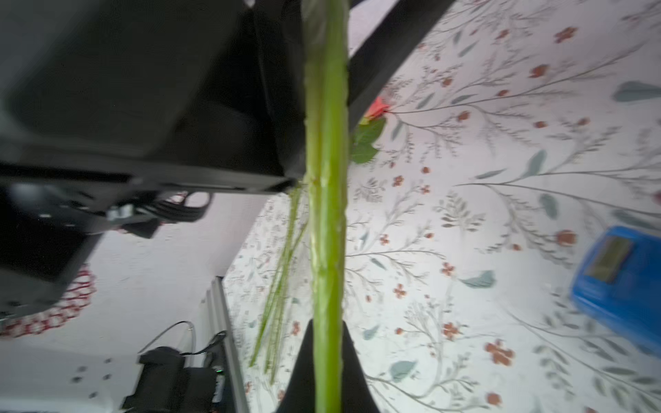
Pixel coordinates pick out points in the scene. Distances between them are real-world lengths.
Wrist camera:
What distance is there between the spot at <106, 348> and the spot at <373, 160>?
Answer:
0.80 m
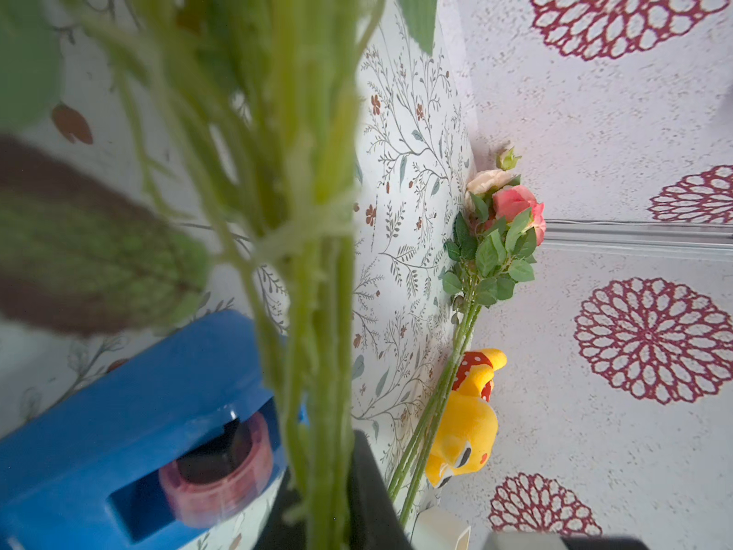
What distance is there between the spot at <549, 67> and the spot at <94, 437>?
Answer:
0.51 m
